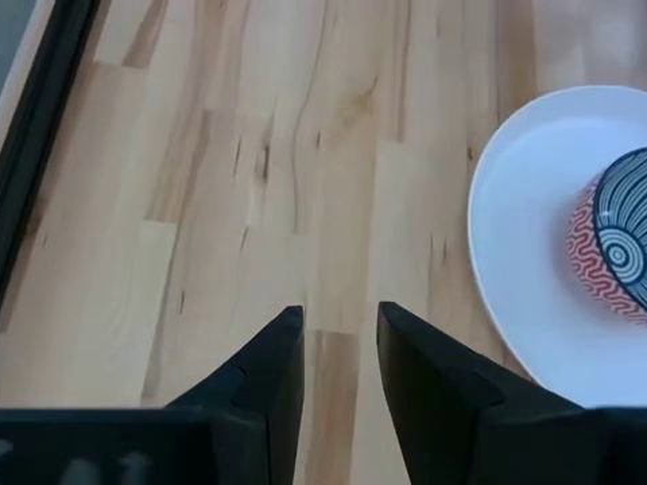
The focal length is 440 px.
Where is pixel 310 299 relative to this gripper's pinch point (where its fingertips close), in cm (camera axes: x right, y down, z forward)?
(-1.3, 1.7, 17.9)

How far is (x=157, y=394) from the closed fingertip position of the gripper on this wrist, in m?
0.192

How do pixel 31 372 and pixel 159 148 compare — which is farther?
pixel 159 148

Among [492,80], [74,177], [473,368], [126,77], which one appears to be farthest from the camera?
[492,80]

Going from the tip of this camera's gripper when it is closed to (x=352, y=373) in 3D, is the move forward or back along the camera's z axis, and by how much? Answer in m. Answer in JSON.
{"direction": "forward", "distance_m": 0.169}

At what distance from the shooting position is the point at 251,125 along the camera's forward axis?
0.319 metres

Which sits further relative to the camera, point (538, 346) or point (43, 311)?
point (538, 346)

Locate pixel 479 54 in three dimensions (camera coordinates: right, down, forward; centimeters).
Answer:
(13.1, -15.9, 37.7)

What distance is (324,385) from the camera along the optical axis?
0.899 ft

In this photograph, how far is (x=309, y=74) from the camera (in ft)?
1.121

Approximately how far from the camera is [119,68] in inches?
12.37

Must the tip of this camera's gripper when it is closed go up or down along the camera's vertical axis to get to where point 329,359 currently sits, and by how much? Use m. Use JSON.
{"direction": "down", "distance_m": 0.054}

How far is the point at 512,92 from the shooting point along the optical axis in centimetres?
37.0

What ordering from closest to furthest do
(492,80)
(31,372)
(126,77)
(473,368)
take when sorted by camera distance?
(473,368)
(31,372)
(126,77)
(492,80)

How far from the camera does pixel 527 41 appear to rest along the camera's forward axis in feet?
1.281

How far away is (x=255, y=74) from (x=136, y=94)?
8.9cm

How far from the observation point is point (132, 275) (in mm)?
273

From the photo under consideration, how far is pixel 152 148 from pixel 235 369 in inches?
10.54

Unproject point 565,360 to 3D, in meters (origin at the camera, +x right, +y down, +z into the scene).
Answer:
(0.162, 0.080, 0.301)

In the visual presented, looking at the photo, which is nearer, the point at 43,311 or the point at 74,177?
the point at 43,311

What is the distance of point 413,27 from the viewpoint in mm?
373

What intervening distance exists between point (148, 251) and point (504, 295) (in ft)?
0.796

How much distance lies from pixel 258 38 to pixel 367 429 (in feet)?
0.976

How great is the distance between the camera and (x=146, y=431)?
3.4 centimetres

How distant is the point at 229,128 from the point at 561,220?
0.256 meters

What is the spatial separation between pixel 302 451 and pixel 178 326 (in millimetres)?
108

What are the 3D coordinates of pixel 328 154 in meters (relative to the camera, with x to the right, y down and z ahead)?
(0.003, -0.065, 0.323)
